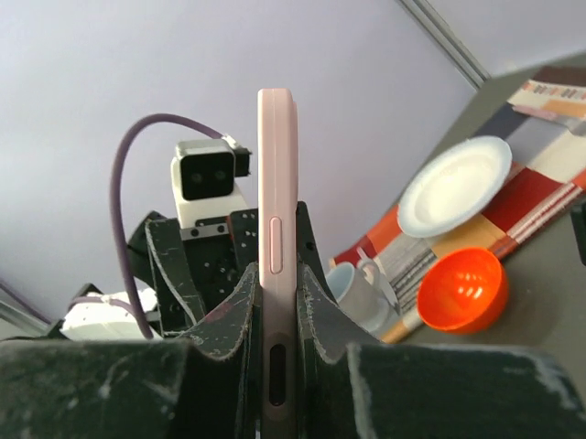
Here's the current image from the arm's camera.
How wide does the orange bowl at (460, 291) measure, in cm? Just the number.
10.9
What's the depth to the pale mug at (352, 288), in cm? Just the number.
53.7
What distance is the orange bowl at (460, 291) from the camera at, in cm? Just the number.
44.7
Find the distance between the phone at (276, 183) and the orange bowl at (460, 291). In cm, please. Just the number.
41.1
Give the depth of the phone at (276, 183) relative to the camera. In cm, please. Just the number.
11.0
